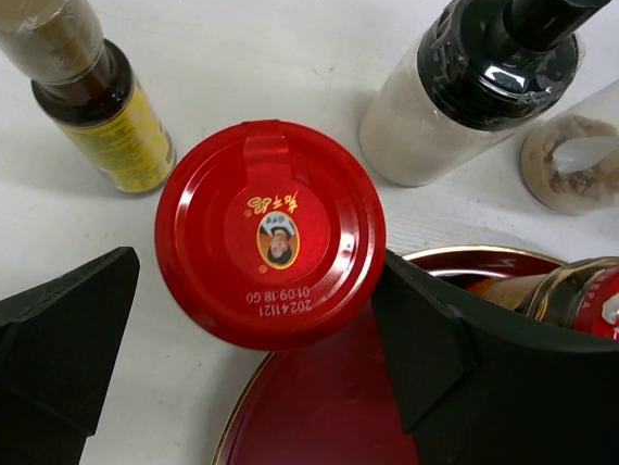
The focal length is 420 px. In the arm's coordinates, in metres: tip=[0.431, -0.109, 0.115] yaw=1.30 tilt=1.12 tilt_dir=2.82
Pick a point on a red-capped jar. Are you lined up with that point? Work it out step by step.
Red-capped jar: at (269, 231)
Where the gripper would land if it went straight down: (250, 257)
Gap right in the image ~ 0.004 m
Gap up in the image ~ 0.002 m
Image right, in the arm's axes = (cos(yaw), sin(yaw)) = (cos(1.30), sin(1.30)) = (0.267, 0.964)
Image up, in the arm's axes = (-sin(yaw), cos(yaw)) = (-0.964, 0.267)
Move = gap right * image right + gap up * image up = 0.004 * (0.267, 0.964) + 0.002 * (-0.964, 0.267) = (-0.001, 0.004) m
Goal = tip + move = (0.431, -0.109) + (-0.001, 0.004) = (0.430, -0.105) m
Distance to move = sqrt((-0.001)**2 + 0.004**2) = 0.004 m
Lined up (within 0.02 m)? 0.004 < 0.02, so yes
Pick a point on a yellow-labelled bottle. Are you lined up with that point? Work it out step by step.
Yellow-labelled bottle: at (98, 107)
Where the gripper would land if it went straight down: (250, 257)
Gap right in the image ~ -0.055 m
Gap up in the image ~ 0.052 m
Image right, in the arm's axes = (cos(yaw), sin(yaw)) = (cos(1.30), sin(1.30)) = (0.267, 0.964)
Image up, in the arm's axes = (-sin(yaw), cos(yaw)) = (-0.964, 0.267)
Move = gap right * image right + gap up * image up = -0.055 * (0.267, 0.964) + 0.052 * (-0.964, 0.267) = (-0.065, -0.039) m
Goal = tip + move = (0.431, -0.109) + (-0.065, -0.039) = (0.366, -0.148) m
Distance to move = sqrt((-0.065)**2 + (-0.039)**2) = 0.076 m
Lined up (within 0.02 m)? 0.076 >= 0.02, so no
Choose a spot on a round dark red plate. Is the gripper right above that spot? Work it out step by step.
Round dark red plate: at (304, 411)
Where the gripper would land if it went straight down: (250, 257)
Gap right in the image ~ 0.039 m
Gap up in the image ~ -0.072 m
Image right, in the arm's axes = (cos(yaw), sin(yaw)) = (cos(1.30), sin(1.30)) = (0.267, 0.964)
Image up, in the arm's axes = (-sin(yaw), cos(yaw)) = (-0.964, 0.267)
Move = gap right * image right + gap up * image up = 0.039 * (0.267, 0.964) + (-0.072) * (-0.964, 0.267) = (0.080, 0.018) m
Goal = tip + move = (0.431, -0.109) + (0.080, 0.018) = (0.511, -0.091) m
Distance to move = sqrt(0.080**2 + 0.018**2) = 0.082 m
Lined up (within 0.02 m)? 0.082 >= 0.02, so no
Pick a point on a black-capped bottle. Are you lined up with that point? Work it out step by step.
Black-capped bottle: at (478, 74)
Where the gripper would land if it went straight down: (250, 257)
Gap right in the image ~ 0.087 m
Gap up in the image ~ 0.069 m
Image right, in the arm's axes = (cos(yaw), sin(yaw)) = (cos(1.30), sin(1.30)) = (0.267, 0.964)
Image up, in the arm's axes = (-sin(yaw), cos(yaw)) = (-0.964, 0.267)
Move = gap right * image right + gap up * image up = 0.087 * (0.267, 0.964) + 0.069 * (-0.964, 0.267) = (-0.043, 0.102) m
Goal = tip + move = (0.431, -0.109) + (-0.043, 0.102) = (0.388, -0.007) m
Distance to move = sqrt((-0.043)**2 + 0.102**2) = 0.111 m
Lined up (within 0.02 m)? 0.111 >= 0.02, so no
